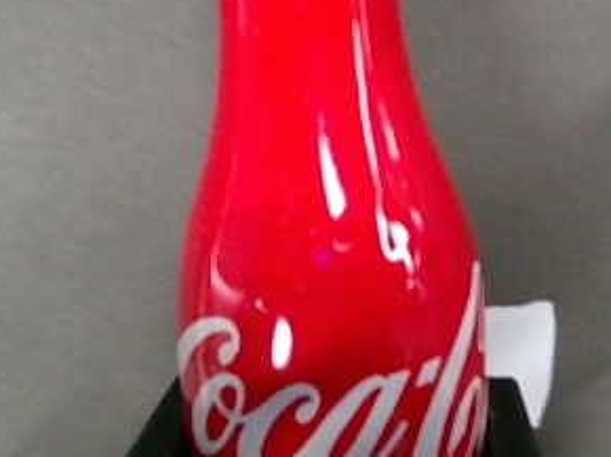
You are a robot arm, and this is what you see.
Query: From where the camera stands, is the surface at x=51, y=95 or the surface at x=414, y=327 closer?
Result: the surface at x=414, y=327
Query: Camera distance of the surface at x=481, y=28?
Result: 15 cm
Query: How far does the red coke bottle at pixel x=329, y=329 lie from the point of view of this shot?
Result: 11 cm
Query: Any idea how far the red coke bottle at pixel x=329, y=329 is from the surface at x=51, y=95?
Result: 8 cm
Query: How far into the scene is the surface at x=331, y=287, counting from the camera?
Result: 11 cm
